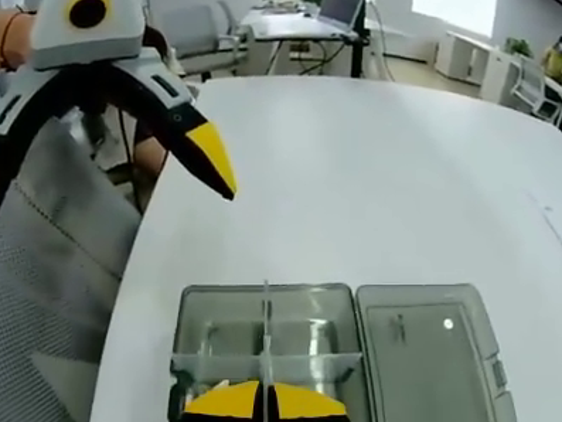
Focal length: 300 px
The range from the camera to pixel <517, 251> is 282 mm.
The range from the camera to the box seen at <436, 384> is 160 mm.
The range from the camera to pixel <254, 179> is 367 mm.
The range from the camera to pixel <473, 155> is 444 mm.
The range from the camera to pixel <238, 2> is 3282 mm.
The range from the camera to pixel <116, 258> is 281 mm.
